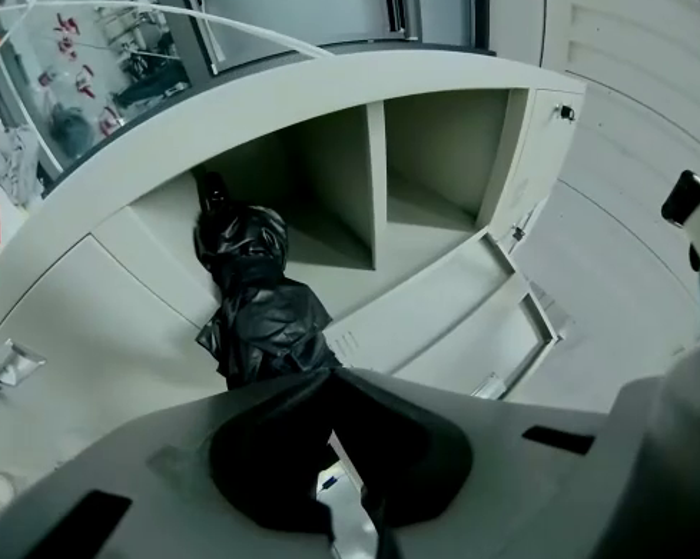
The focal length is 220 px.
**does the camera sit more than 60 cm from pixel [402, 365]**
no

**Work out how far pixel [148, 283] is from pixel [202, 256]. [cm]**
roughly 5.0 cm

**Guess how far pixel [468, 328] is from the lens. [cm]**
roughly 31.2 cm

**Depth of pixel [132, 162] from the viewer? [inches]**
roughly 2.4 in

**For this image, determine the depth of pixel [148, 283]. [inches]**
roughly 4.2 in

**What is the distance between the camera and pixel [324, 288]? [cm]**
roughly 33.9 cm

